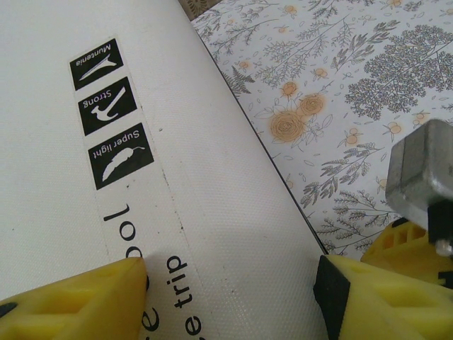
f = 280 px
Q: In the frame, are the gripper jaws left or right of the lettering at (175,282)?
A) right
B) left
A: A) right
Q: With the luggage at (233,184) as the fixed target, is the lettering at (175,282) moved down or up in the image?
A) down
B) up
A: B) up
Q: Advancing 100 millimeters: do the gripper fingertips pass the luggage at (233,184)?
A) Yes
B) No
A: A) Yes
